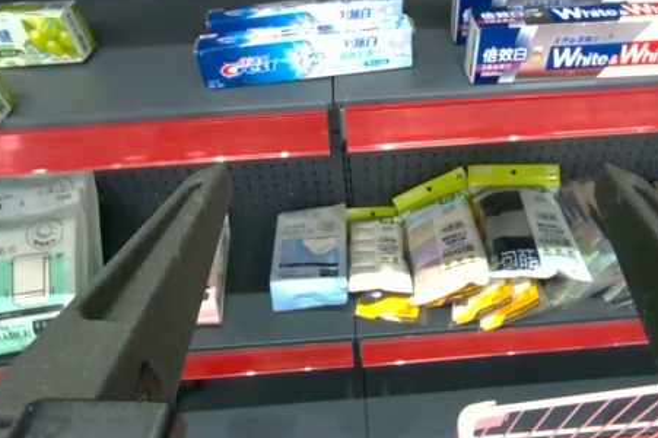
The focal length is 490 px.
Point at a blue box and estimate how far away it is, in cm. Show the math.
Pixel: (256, 57)
Opposite edges: (198, 63), (411, 39)
Span in the image = √((411 − 198)² + (63 − 39)²) = 214 px
Physical span ≈ 19.5 cm
Distance = focal length × physical span ÷ span in the image = 490 × 19.5 ÷ 214 = 44.6 cm
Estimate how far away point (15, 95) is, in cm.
45.2
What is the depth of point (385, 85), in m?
0.444
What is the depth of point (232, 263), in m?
0.833
